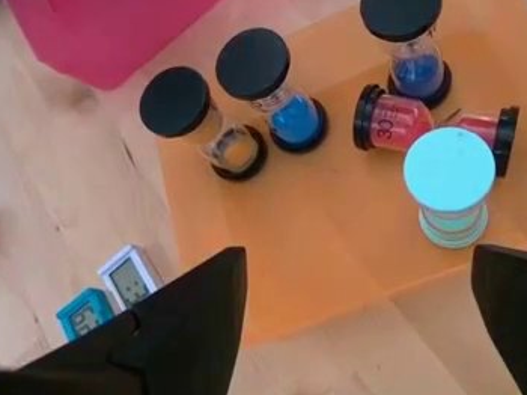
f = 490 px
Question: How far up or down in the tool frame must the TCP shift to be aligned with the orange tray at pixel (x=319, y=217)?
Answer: Down 9.2 centimetres

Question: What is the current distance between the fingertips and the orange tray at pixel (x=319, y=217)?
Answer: Approx. 24.7 centimetres

